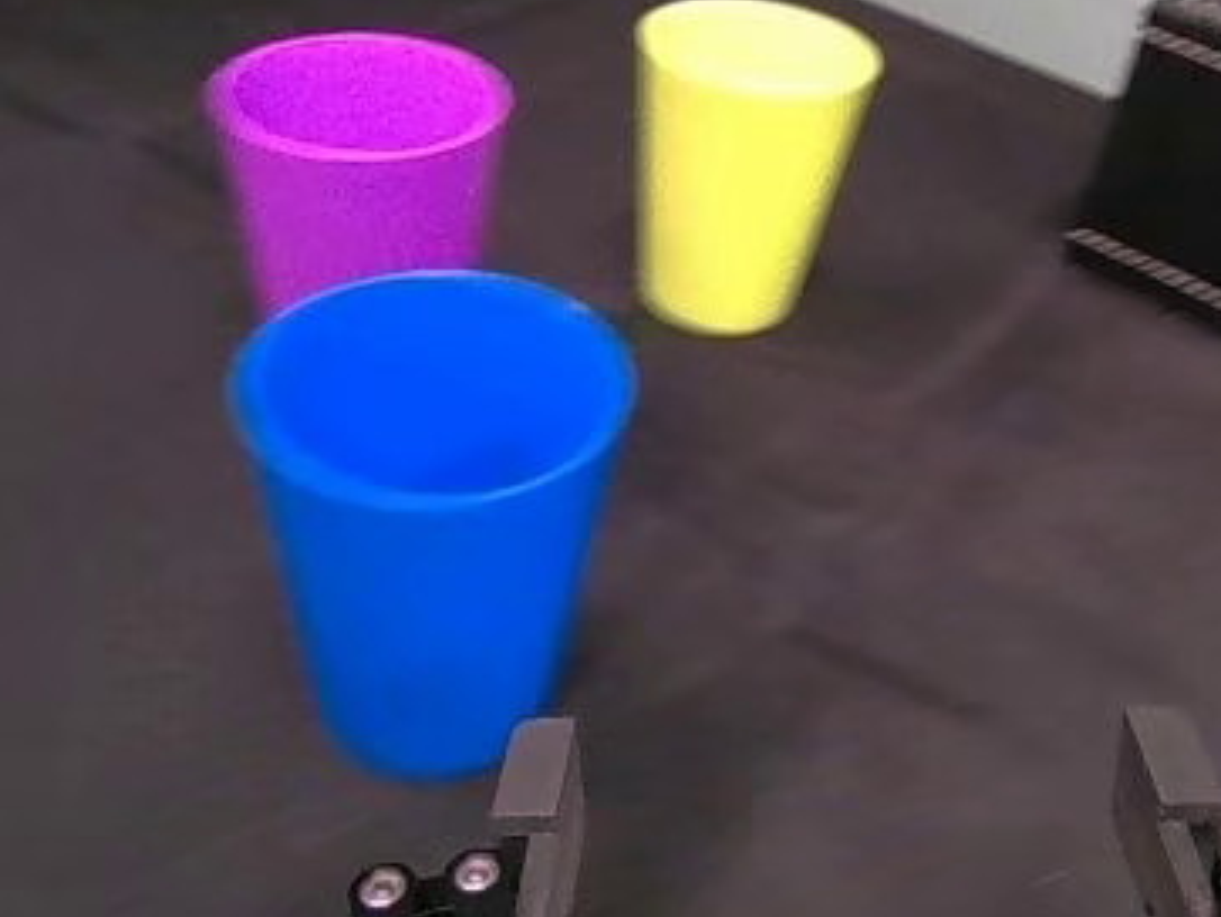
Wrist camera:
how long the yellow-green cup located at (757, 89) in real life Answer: 3.7 inches
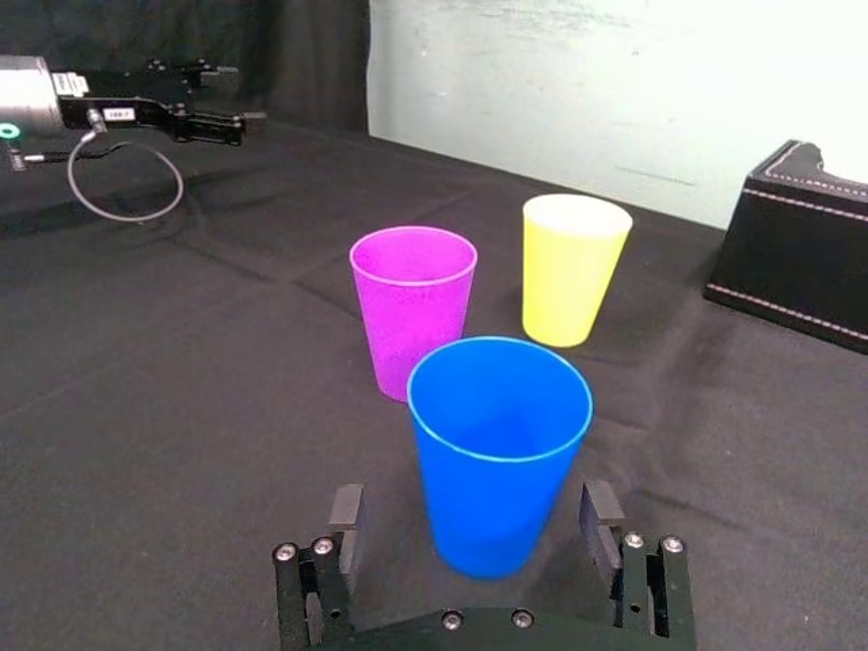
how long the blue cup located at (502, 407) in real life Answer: 3.5 inches
